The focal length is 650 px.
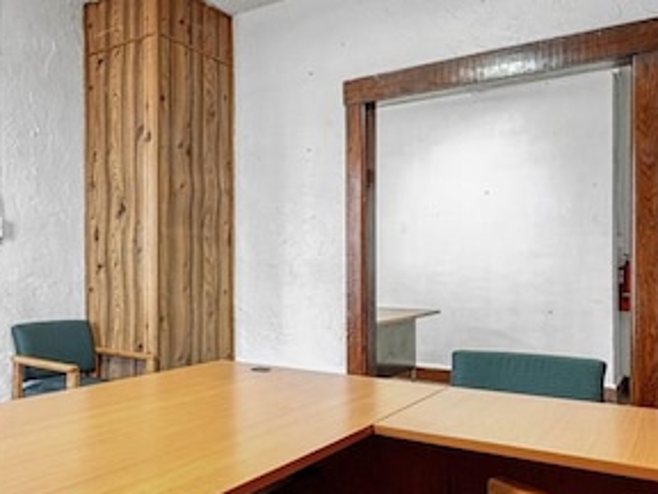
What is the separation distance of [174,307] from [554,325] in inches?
145

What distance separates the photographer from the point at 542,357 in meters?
2.43

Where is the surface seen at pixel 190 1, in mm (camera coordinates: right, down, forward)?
(-837, -1437, 3878)

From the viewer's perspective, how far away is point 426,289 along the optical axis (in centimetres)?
656

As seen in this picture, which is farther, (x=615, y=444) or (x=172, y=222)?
(x=172, y=222)

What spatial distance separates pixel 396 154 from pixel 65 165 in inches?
145

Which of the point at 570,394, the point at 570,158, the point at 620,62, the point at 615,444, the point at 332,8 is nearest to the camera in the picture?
the point at 615,444

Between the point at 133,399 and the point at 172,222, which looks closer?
the point at 133,399

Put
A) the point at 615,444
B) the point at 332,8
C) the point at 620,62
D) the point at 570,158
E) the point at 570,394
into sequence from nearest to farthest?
the point at 615,444 → the point at 570,394 → the point at 620,62 → the point at 332,8 → the point at 570,158

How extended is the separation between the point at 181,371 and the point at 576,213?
14.9ft

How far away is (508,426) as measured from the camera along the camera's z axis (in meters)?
1.68

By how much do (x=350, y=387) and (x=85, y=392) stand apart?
840 millimetres

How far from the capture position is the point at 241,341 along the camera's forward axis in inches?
162

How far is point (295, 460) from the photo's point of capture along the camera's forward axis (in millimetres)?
1287

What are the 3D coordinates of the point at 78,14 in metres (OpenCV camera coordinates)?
(-1.53, -1.41, 3.86)

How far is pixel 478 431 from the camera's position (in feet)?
5.31

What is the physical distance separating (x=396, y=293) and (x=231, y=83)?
125 inches

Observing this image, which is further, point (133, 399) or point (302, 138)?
point (302, 138)

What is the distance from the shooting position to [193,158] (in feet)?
12.7

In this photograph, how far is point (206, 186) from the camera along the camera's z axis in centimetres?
397

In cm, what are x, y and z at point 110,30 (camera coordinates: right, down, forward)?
(-130, -128, 379)

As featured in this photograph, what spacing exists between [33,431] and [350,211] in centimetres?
258

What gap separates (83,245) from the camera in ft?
12.5
